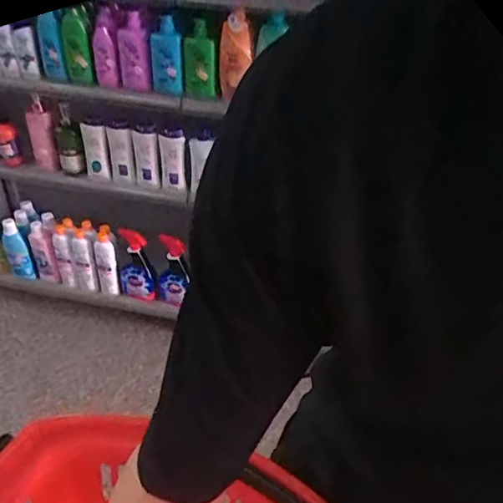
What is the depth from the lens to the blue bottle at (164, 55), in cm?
163.5
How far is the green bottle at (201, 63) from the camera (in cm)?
163.4
